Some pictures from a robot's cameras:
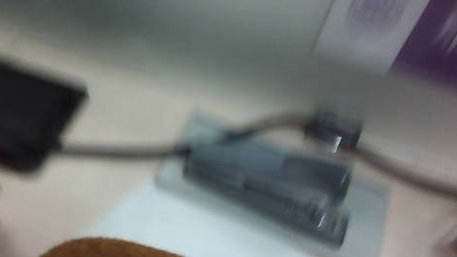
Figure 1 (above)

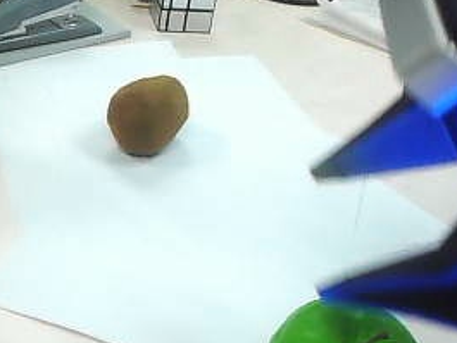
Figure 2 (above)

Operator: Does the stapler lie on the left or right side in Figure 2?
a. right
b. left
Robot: b
